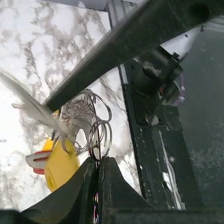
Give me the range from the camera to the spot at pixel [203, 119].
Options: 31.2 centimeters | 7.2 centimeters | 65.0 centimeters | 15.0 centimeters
65.0 centimeters
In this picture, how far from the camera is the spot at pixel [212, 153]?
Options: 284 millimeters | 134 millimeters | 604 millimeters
604 millimeters
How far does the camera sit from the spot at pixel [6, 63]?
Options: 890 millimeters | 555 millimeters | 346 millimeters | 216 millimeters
555 millimeters
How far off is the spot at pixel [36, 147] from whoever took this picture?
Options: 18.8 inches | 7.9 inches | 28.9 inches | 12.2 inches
18.8 inches
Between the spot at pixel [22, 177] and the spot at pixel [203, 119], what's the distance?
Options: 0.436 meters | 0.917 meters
0.436 meters
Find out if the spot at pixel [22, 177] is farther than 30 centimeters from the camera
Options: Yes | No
Yes
